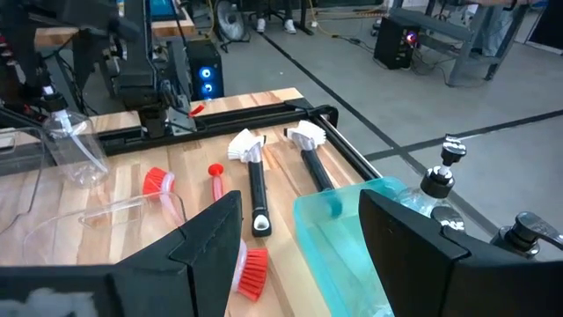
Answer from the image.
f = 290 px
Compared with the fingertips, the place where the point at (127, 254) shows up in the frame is lower.
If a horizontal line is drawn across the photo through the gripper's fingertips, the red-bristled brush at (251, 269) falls below it.
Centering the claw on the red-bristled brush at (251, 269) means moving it 49 millimetres left and 217 millimetres down.
